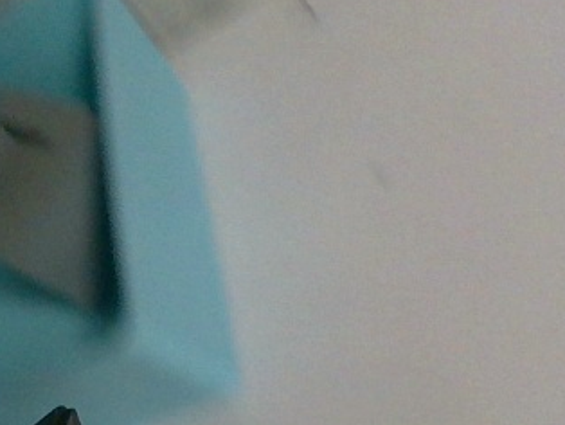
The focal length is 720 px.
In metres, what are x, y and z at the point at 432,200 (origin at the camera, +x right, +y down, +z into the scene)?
(0.075, -0.006, 0.359)

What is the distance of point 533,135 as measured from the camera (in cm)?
35.2

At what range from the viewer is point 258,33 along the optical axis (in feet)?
1.524

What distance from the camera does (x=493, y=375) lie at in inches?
12.09

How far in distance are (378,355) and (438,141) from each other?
11.7 cm

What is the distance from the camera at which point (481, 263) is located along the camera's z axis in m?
0.333

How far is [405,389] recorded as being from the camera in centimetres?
32.0

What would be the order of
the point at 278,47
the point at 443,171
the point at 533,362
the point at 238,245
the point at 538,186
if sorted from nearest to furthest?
the point at 533,362, the point at 538,186, the point at 443,171, the point at 238,245, the point at 278,47

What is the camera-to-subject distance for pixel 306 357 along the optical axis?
0.347m

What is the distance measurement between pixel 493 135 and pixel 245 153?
0.465 feet

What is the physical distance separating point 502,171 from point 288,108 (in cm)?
13.4

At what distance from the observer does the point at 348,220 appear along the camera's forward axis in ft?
1.225

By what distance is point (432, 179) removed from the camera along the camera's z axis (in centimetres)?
36.4

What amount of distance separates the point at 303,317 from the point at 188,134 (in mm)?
141

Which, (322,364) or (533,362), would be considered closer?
(533,362)

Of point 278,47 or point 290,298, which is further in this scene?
point 278,47

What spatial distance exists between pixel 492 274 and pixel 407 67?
5.30 inches

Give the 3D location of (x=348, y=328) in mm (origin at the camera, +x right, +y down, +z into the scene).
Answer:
(32, 56, 345)

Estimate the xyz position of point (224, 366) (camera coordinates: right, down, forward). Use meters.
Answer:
(-0.028, 0.075, 0.346)

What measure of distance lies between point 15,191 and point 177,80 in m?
0.137

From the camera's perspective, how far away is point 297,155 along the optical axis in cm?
40.6

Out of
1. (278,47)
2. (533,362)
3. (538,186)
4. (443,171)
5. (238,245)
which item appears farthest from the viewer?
(278,47)
